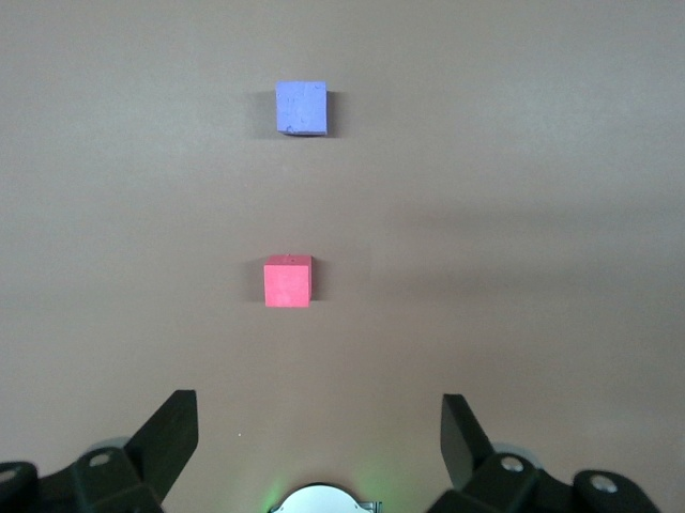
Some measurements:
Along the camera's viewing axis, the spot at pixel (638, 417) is 68.9 cm out.
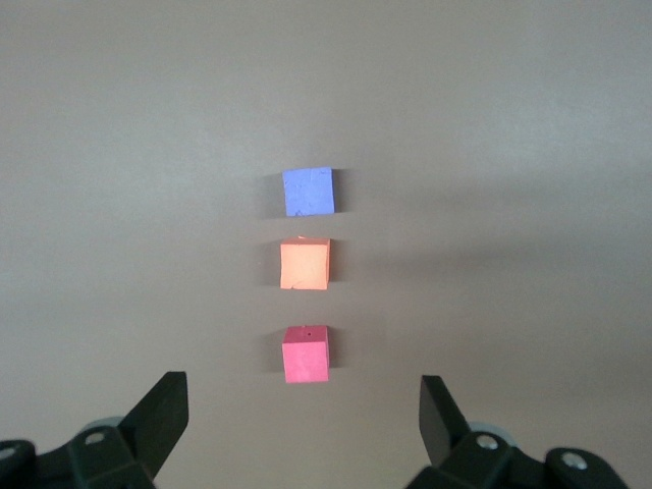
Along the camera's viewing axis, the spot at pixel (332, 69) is 53.2 cm out.
